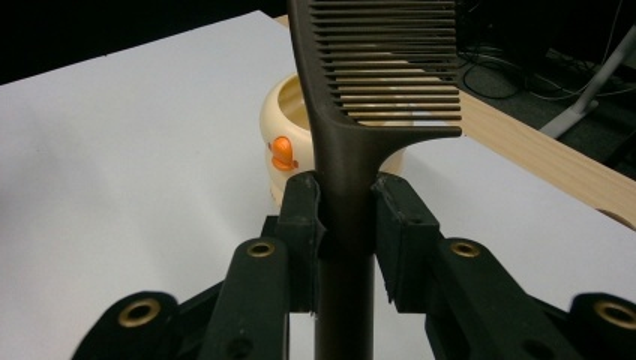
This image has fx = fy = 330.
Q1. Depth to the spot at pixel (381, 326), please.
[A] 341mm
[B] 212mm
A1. B

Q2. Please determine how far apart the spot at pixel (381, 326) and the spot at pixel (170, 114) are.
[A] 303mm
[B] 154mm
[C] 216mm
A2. A

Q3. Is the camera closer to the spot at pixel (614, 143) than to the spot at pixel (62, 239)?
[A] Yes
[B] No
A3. B

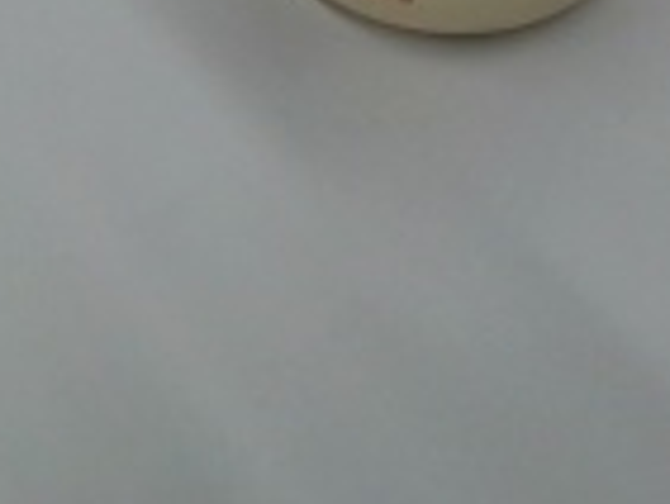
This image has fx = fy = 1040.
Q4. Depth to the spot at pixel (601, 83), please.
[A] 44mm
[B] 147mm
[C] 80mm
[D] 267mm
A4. D

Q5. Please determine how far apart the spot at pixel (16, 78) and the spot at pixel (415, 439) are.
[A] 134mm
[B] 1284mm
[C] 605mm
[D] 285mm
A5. A

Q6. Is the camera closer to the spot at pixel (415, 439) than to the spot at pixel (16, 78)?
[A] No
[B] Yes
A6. B

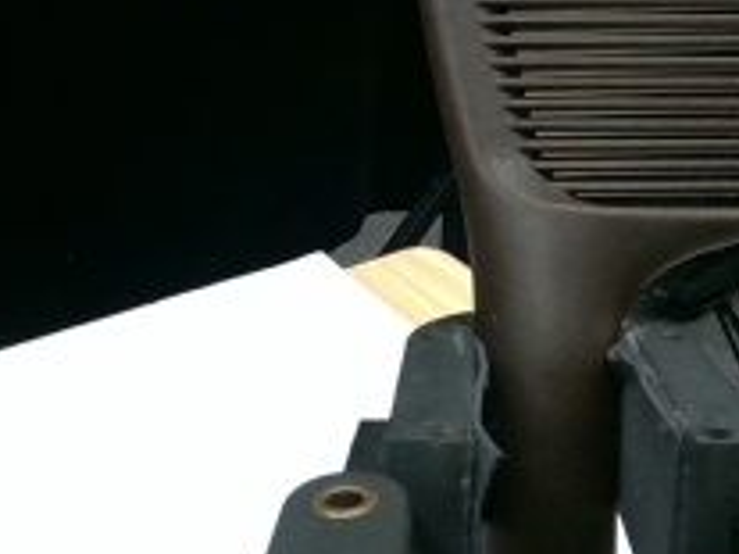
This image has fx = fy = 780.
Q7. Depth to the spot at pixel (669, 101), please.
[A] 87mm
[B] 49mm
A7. A

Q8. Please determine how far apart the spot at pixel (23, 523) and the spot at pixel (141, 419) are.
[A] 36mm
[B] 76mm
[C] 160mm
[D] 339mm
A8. B

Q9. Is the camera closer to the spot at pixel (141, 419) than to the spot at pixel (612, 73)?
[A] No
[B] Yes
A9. A

